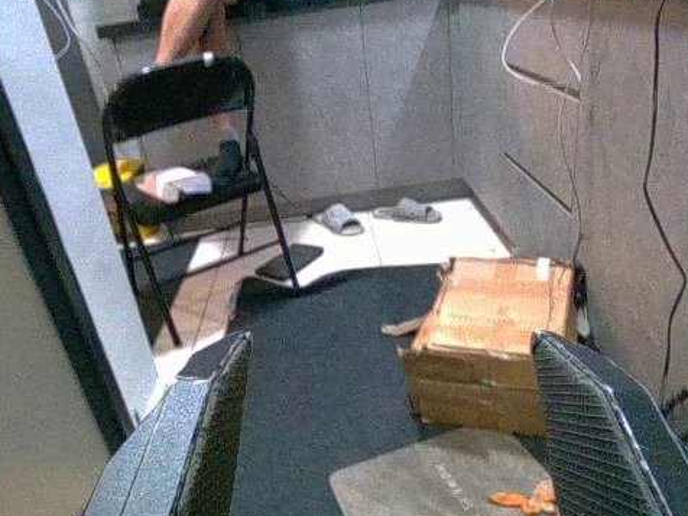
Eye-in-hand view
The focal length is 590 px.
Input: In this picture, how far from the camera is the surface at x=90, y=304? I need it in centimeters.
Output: 102.1 cm
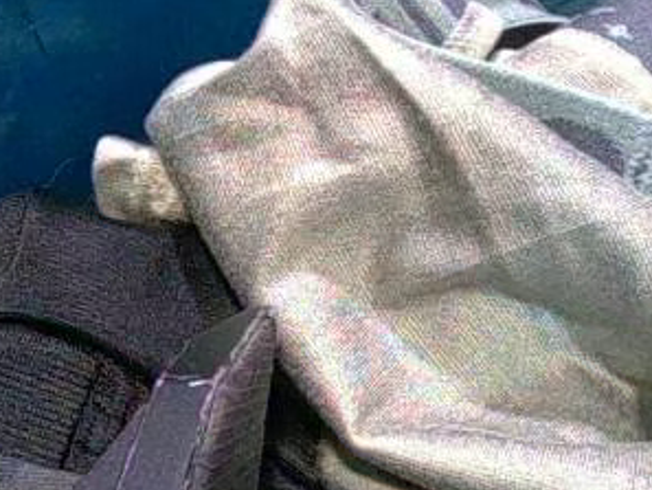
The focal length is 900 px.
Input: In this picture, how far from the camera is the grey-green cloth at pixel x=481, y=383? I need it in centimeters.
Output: 12.1 cm
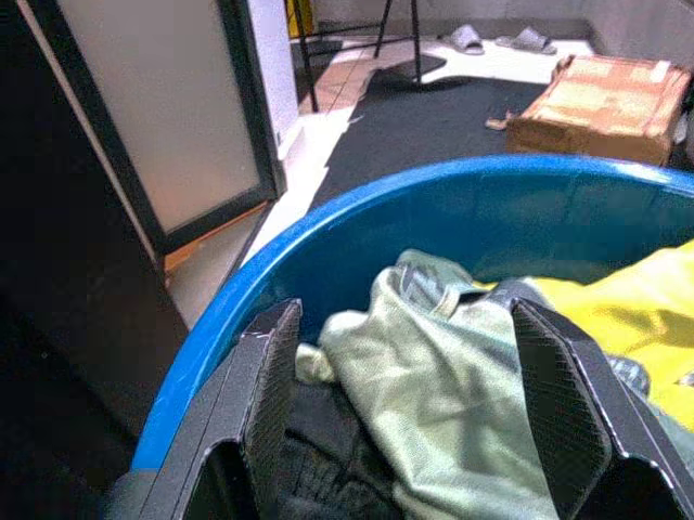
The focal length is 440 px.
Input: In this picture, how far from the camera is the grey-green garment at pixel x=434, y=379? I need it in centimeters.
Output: 16.4 cm
